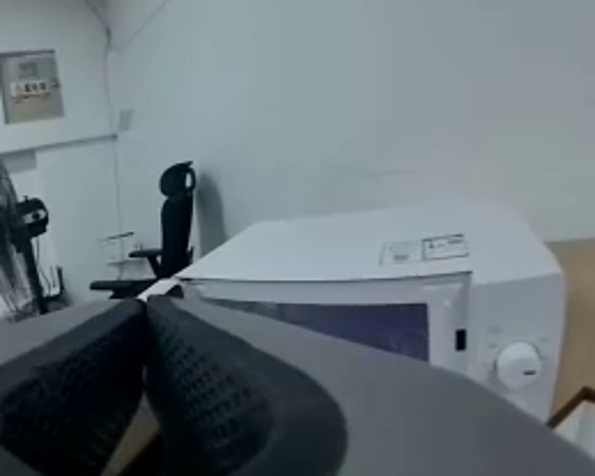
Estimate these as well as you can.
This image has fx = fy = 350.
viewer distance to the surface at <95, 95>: 2.341m
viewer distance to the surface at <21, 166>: 2.031m
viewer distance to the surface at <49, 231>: 2.280m
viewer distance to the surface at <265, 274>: 0.467m
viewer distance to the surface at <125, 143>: 2.536m
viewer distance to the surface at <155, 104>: 2.137m
